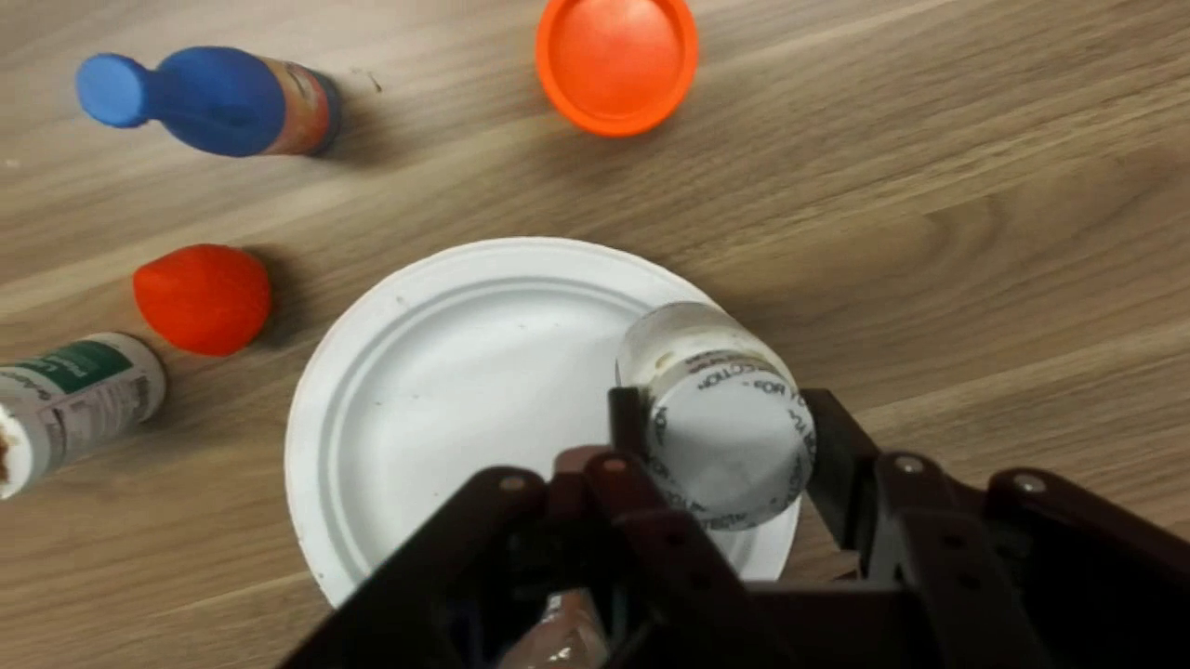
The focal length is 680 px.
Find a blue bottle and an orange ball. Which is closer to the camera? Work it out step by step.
Blue bottle: pixel (224, 103), depth ≈ 19.5 cm
Orange ball: pixel (204, 300), depth ≈ 24.7 cm
Comparison: 19.5 < 24.7
Answer: blue bottle
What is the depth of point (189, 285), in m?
0.244
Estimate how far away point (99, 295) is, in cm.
28.9
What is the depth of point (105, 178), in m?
0.277
